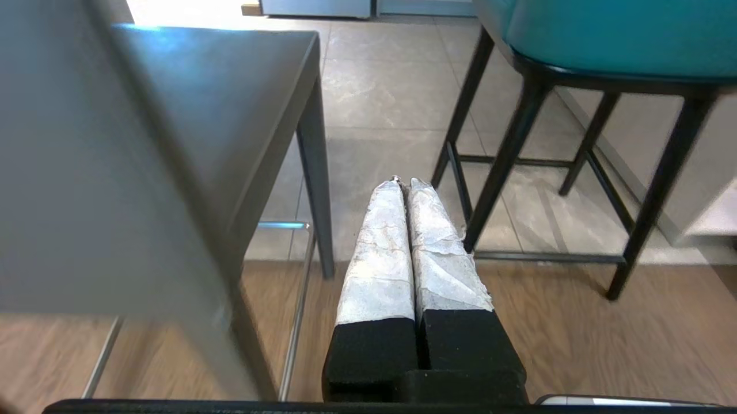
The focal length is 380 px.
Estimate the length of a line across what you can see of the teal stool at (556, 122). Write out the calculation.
Real size ≈ 46.3 cm
Edge pixels: (458, 100), (688, 153)
Apparent size = √((688 − 458)² + (153 − 100)²) = 236 px
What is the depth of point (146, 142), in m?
0.15
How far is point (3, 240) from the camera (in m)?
0.18
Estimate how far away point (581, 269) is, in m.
0.97
